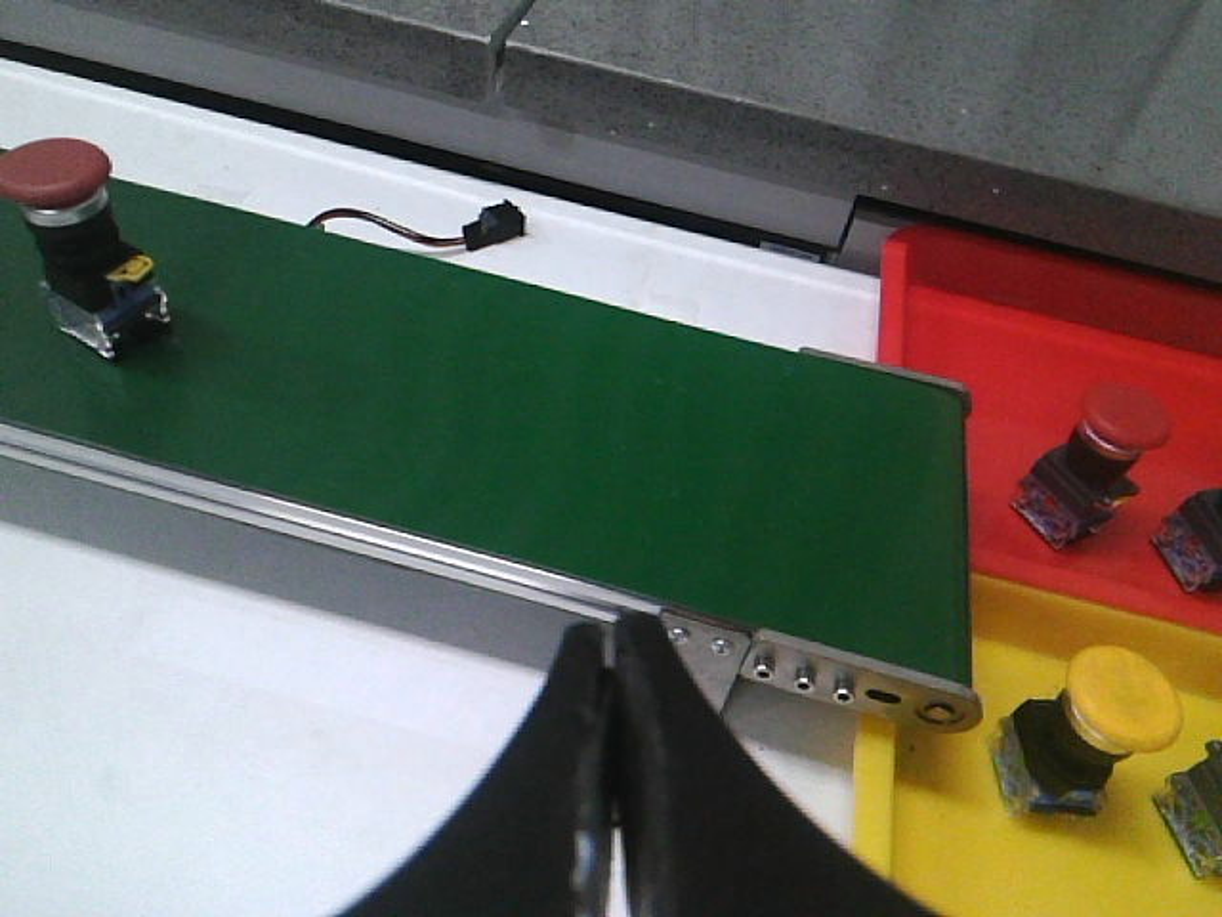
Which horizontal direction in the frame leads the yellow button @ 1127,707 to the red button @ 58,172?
left

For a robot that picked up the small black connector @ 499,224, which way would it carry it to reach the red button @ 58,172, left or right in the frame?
left

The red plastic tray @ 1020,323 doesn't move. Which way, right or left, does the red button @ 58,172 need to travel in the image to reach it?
right

